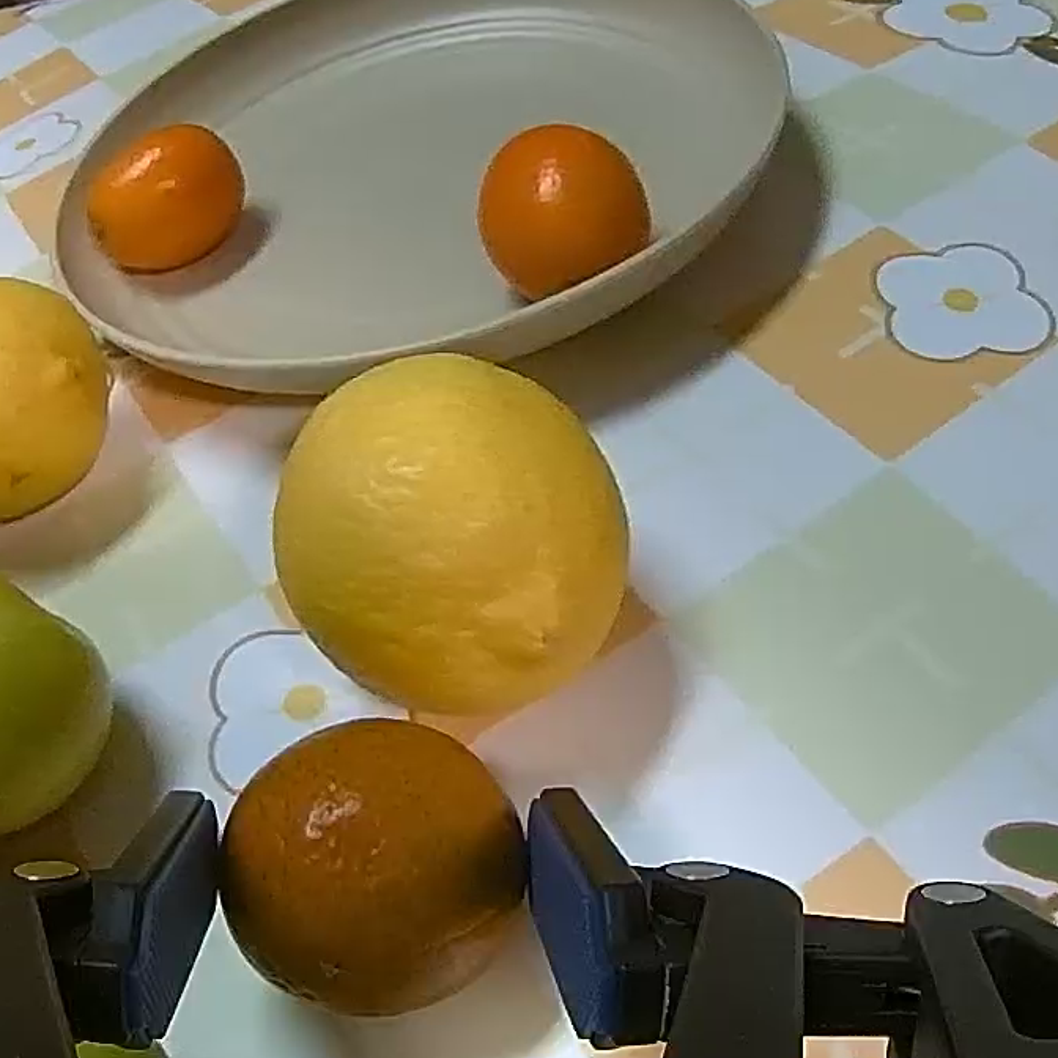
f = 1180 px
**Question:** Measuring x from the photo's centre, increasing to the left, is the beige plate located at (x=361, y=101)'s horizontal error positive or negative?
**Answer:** Positive

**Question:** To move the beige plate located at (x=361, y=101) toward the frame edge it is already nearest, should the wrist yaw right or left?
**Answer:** Right

